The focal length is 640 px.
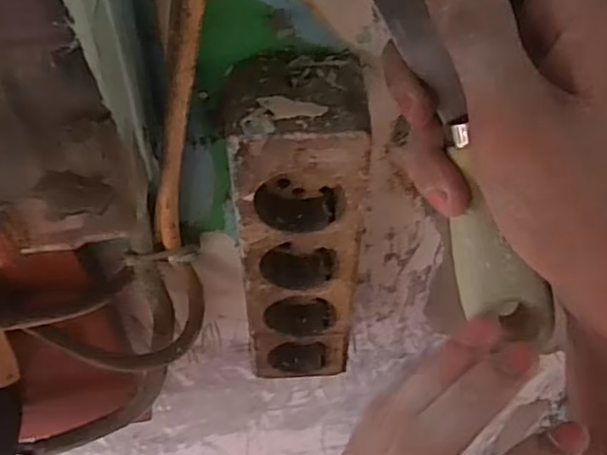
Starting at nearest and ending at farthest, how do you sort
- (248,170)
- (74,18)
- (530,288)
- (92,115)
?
(74,18) → (92,115) → (530,288) → (248,170)

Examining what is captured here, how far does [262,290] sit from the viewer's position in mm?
309

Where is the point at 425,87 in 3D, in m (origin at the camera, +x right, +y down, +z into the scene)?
(0.040, -0.046, 0.209)

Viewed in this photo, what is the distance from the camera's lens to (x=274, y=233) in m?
0.28

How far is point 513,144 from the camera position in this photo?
17.6cm

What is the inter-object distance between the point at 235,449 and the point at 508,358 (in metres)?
0.42

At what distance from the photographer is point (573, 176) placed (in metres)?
0.17

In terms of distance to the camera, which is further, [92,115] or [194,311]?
[194,311]

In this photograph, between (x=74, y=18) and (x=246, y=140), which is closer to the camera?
(x=74, y=18)

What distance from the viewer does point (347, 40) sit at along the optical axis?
254 millimetres

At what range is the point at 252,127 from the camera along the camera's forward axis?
0.23 m

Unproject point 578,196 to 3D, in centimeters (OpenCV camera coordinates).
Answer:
(7.6, -0.9, 17.5)

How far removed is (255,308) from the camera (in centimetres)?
32.4

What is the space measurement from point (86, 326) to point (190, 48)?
0.20m

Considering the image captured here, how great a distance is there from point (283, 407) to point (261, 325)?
0.20 meters

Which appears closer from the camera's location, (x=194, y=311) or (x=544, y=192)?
(x=544, y=192)

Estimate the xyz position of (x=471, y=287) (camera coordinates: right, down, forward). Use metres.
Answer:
(0.058, 0.021, 0.219)

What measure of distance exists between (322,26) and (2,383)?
23.2cm

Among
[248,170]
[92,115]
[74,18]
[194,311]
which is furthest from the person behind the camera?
[194,311]

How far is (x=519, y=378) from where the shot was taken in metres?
0.19

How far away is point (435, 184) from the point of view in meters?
0.21

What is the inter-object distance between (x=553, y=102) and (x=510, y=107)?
0.039 feet

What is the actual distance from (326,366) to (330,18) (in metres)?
0.21
